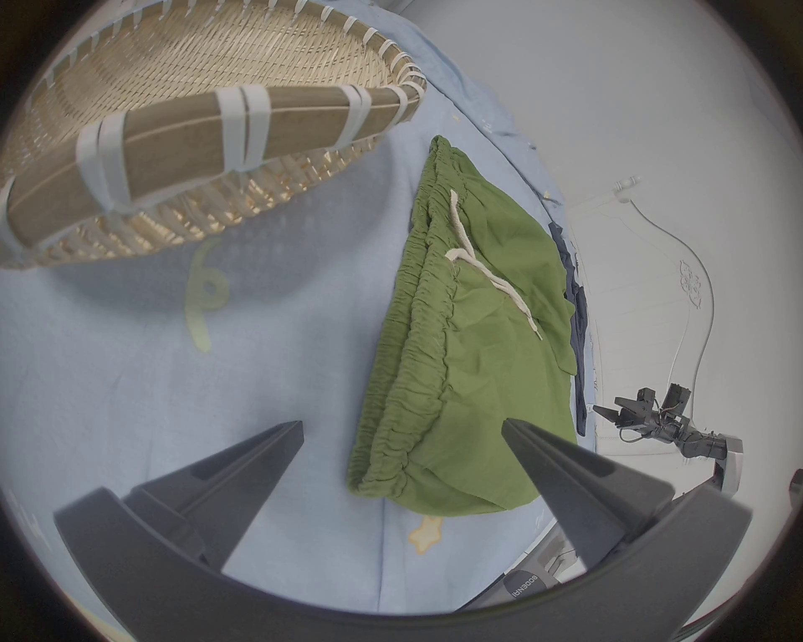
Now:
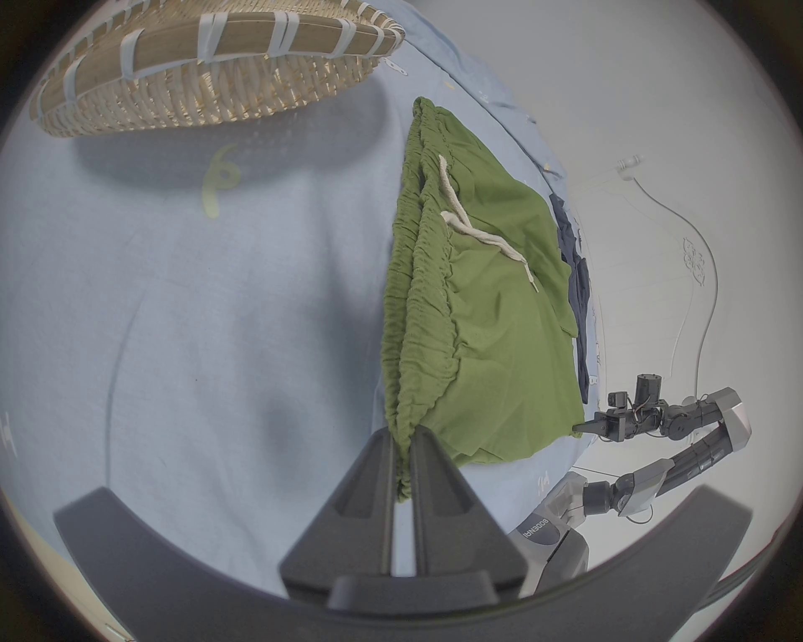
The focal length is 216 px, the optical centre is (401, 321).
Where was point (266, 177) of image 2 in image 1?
[259, 286]
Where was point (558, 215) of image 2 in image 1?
[557, 244]
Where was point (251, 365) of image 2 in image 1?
[276, 501]
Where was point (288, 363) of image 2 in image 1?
[310, 493]
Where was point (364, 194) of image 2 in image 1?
[372, 289]
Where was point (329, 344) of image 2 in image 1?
[346, 468]
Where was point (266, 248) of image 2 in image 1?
[271, 384]
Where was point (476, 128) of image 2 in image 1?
[482, 166]
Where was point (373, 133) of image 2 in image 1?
[380, 199]
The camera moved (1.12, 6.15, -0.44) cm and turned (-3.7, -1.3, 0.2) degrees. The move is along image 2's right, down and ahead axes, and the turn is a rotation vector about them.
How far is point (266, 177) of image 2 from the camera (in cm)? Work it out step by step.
Same point in image 1: (259, 286)
Lens distortion: too large to triangulate
Estimated depth ≈ 9.9 cm
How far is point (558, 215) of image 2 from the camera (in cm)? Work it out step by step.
Same point in image 1: (557, 244)
Lens distortion: too large to triangulate
Estimated depth ≈ 59.5 cm
